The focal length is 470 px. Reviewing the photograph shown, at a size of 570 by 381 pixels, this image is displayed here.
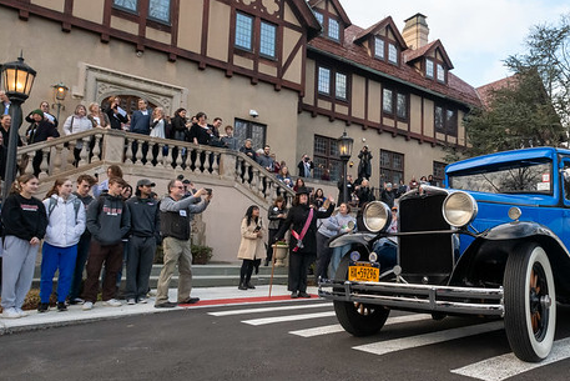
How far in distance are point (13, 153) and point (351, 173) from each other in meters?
15.5

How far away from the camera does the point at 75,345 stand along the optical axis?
17.4 ft

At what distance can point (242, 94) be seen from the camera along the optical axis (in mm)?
17950

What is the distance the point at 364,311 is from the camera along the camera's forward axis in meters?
5.11

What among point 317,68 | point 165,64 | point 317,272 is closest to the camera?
point 317,272

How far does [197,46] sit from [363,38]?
9966mm

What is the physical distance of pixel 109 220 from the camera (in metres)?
7.82

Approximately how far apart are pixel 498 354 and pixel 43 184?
35.6 ft

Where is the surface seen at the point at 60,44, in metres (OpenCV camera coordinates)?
(-6.35, -4.20, 15.10)

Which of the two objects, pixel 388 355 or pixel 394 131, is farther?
pixel 394 131

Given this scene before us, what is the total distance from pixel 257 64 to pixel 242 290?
1094cm

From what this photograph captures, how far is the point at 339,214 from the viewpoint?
33.5 feet

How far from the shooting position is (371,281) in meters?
4.42

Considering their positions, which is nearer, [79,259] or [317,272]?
[79,259]

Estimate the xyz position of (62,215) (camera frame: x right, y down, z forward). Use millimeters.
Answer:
(-3159, 381, 7466)

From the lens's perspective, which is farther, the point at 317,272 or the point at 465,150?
the point at 465,150

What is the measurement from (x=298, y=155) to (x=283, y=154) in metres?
1.67

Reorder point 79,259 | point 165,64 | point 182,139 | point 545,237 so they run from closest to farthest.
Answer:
point 545,237, point 79,259, point 182,139, point 165,64

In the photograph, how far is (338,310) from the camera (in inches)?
196

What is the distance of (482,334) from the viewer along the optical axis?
16.3 feet

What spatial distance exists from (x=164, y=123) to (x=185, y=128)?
0.56m

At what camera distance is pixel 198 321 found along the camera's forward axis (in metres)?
6.45

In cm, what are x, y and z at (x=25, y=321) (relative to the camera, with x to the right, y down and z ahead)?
(-324, 169, 655)
